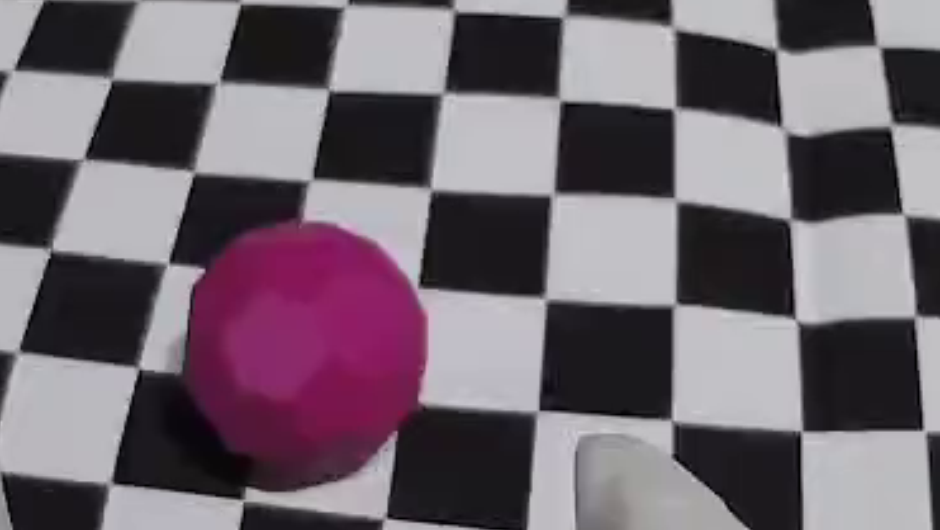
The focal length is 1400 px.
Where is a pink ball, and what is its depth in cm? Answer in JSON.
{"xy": [307, 346], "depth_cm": 17.5}
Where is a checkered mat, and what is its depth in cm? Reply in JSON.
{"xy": [611, 24], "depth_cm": 25.1}
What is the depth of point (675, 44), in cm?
24.8
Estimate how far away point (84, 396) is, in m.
0.204
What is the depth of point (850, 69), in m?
0.246
